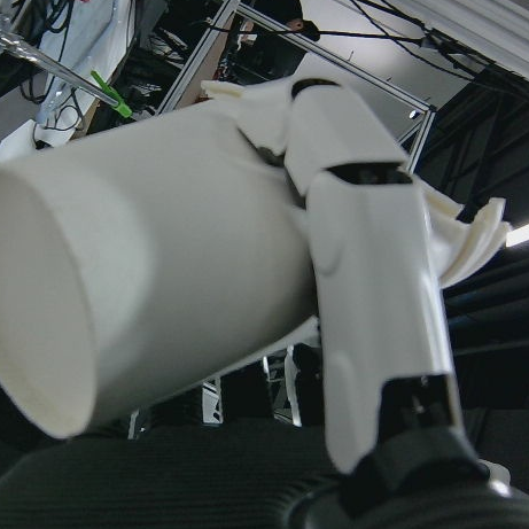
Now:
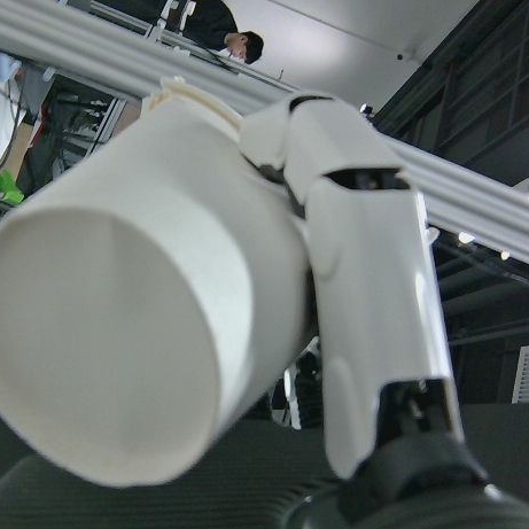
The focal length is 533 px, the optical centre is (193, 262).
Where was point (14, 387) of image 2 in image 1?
moved
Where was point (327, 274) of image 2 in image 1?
moved
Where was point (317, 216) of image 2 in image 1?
moved
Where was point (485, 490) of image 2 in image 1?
on the gripper
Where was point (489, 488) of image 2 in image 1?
on the gripper
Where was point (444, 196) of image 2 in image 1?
out of view
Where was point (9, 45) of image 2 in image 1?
out of view
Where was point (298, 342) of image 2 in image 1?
on the gripper
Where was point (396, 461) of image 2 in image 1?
on the gripper
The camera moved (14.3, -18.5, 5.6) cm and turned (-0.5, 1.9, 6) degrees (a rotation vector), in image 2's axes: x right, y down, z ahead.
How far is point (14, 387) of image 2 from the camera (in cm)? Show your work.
In image 1: it moved, so can't triangulate
Estimated depth ≈ 9.2 cm
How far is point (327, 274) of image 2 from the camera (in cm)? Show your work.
In image 1: it moved, so can't triangulate
Estimated depth ≈ 8.6 cm
